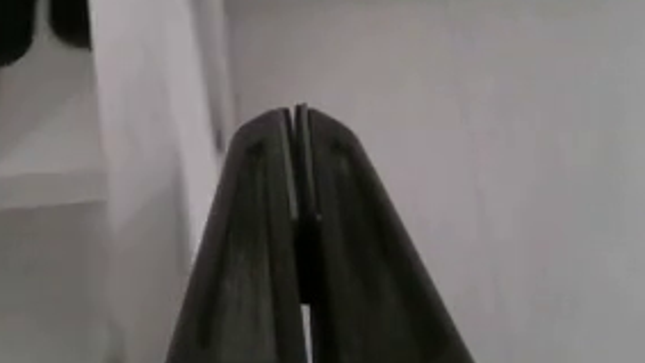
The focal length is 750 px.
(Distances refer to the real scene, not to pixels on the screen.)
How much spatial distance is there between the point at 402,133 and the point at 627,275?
327 millimetres

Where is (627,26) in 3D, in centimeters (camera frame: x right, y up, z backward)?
(40.5, 20.9, -105.1)

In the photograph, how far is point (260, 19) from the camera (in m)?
1.005

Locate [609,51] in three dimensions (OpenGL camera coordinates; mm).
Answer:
(379, 175, -1044)

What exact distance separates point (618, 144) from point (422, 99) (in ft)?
0.845

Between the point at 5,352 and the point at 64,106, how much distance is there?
12.78 inches

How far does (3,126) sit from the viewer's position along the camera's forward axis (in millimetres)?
834

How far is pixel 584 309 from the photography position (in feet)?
3.137

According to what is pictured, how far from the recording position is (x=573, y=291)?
0.961 metres

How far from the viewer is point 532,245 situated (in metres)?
0.973

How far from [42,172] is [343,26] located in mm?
447

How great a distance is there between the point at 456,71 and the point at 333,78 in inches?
6.50

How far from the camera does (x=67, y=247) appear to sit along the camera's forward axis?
3.048 feet

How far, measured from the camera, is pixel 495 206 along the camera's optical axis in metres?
0.983

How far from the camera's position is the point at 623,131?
1.021 metres

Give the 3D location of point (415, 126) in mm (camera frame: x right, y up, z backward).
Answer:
(118, 73, -1003)

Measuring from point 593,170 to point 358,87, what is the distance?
0.319 meters

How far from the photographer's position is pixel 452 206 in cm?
98.0
